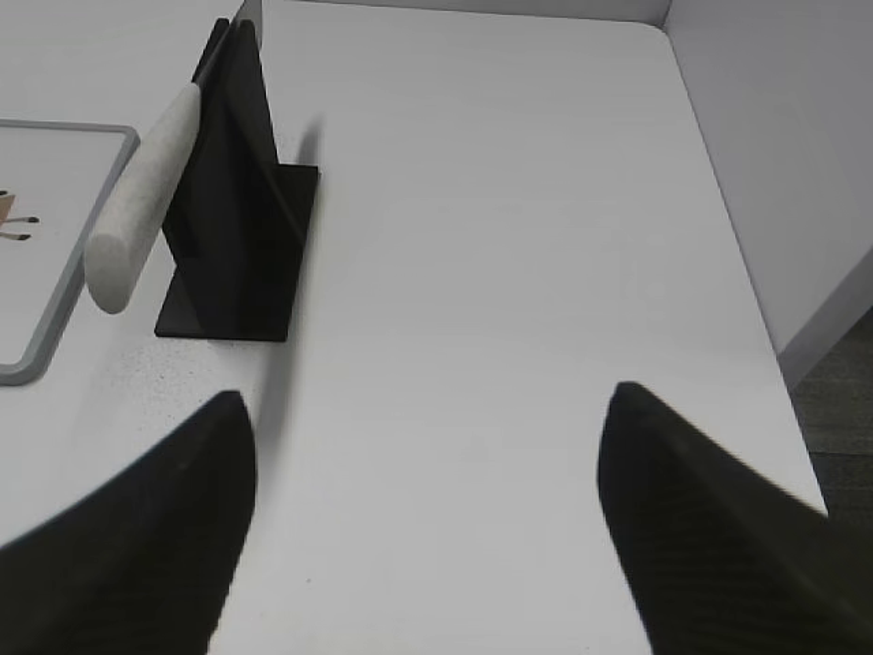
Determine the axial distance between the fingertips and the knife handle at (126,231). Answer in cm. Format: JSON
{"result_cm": 15.0}
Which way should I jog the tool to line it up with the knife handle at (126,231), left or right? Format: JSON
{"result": "left"}
